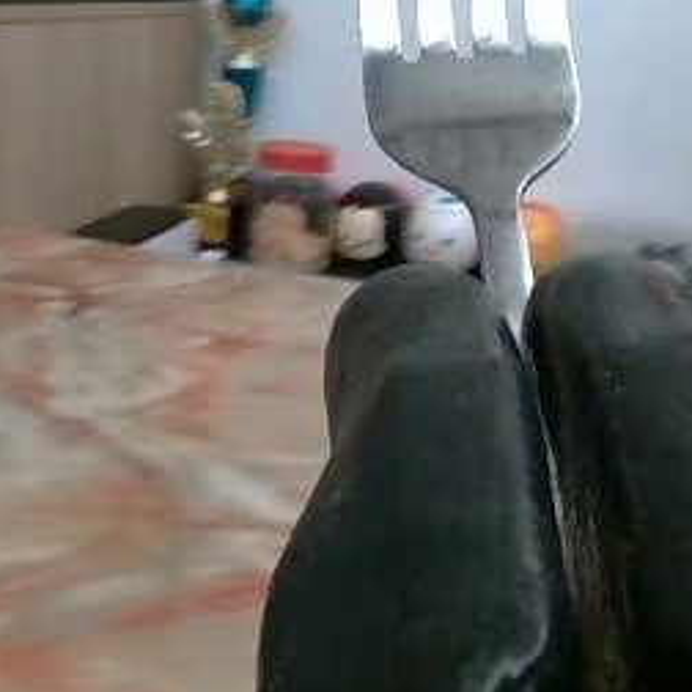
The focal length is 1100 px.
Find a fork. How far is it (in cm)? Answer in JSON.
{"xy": [479, 116], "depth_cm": 11.7}
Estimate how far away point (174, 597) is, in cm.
41.5
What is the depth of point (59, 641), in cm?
38.4
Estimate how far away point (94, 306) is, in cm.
76.5
